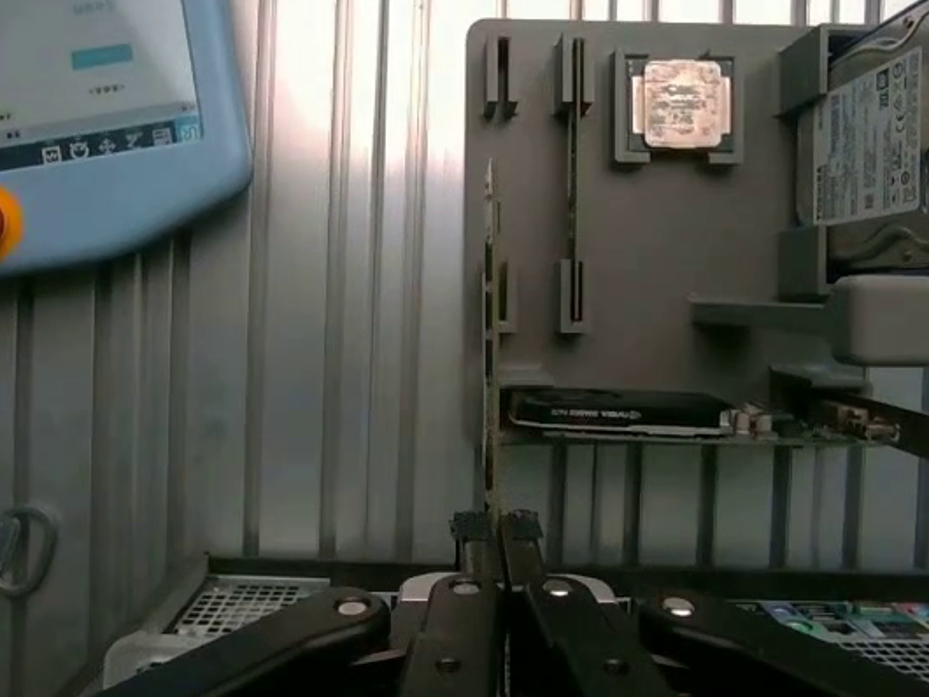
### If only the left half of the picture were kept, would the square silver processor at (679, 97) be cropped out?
yes

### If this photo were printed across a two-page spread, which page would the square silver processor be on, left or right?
right

